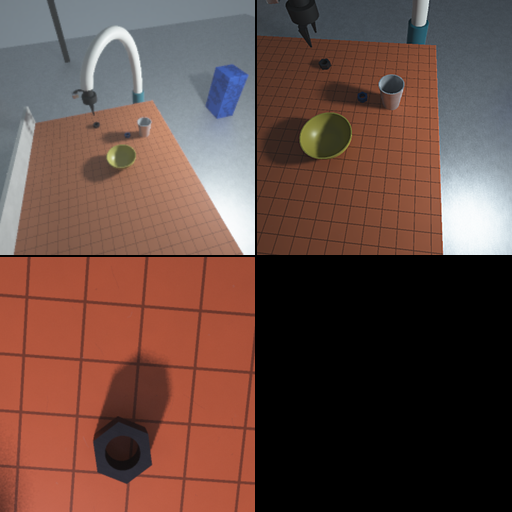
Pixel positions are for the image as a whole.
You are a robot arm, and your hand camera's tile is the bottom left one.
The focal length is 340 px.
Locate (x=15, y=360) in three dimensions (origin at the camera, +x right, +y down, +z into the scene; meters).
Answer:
(-0.082, -0.018, 0.246)

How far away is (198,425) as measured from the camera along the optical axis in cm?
25.8

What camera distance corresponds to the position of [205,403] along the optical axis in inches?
10.11

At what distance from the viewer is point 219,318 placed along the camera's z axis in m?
0.251

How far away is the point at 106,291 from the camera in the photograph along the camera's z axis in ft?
0.800

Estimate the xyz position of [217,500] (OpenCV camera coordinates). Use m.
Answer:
(0.069, 0.089, 0.266)

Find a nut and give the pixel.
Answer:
[123, 466]

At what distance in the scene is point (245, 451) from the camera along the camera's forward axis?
0.263 m

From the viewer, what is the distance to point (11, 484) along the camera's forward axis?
256mm

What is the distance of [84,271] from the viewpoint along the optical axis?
24.2 cm

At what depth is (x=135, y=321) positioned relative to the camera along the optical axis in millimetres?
247
